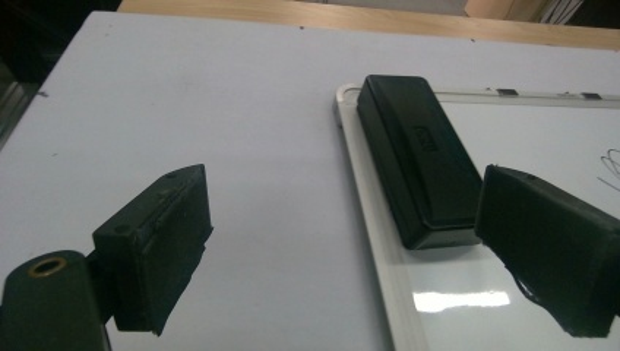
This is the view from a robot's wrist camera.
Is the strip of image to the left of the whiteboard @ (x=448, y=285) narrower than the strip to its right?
no

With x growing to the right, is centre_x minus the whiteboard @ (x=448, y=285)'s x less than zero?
yes

